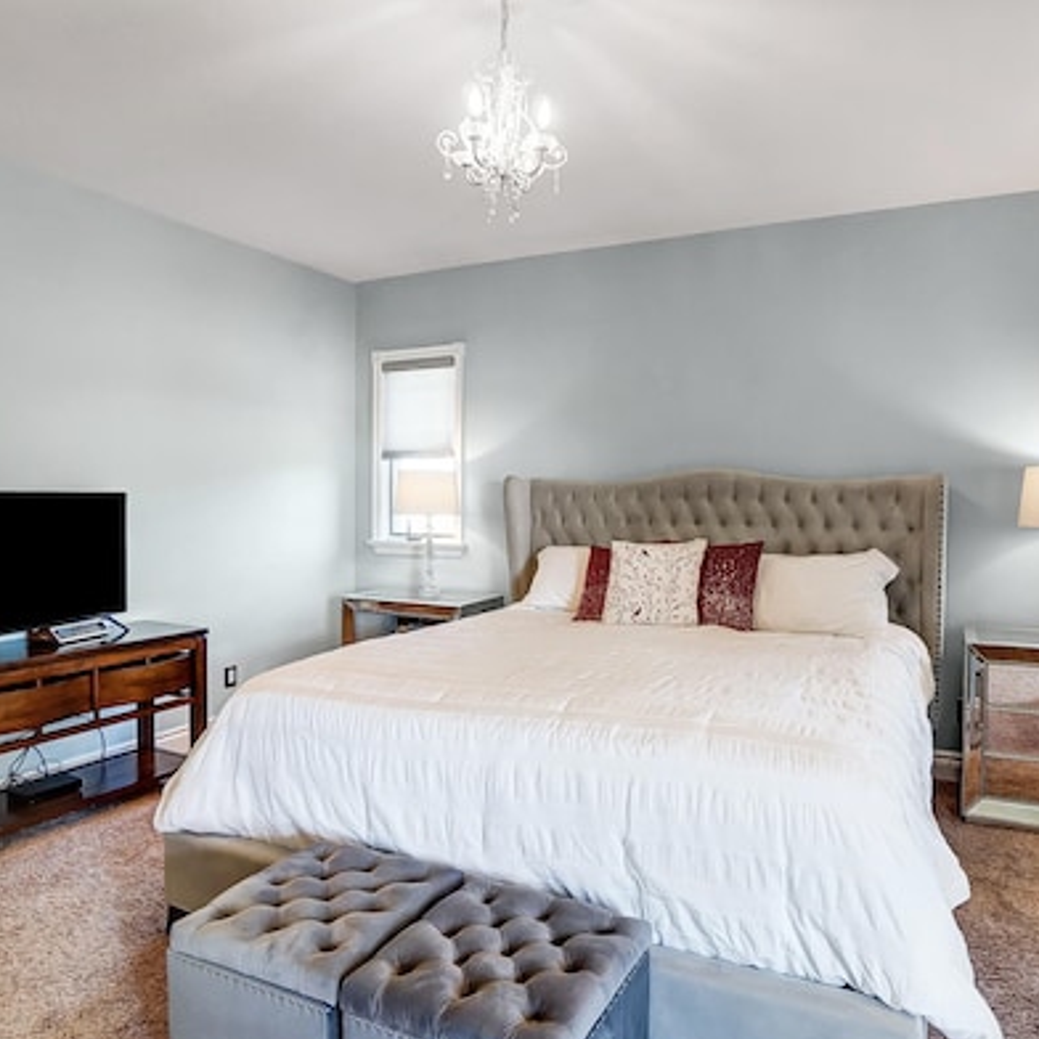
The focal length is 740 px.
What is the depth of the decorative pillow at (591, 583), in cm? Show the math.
Edge pixels: (604, 546), (587, 621)
Actual span ≈ 38.0 cm
Span in pixels = √((604 − 587)² + (621 − 546)²) = 77 px
Depth = focal length × actual span ÷ span in pixels = 740 × 38.0 ÷ 77 = 365.2 cm
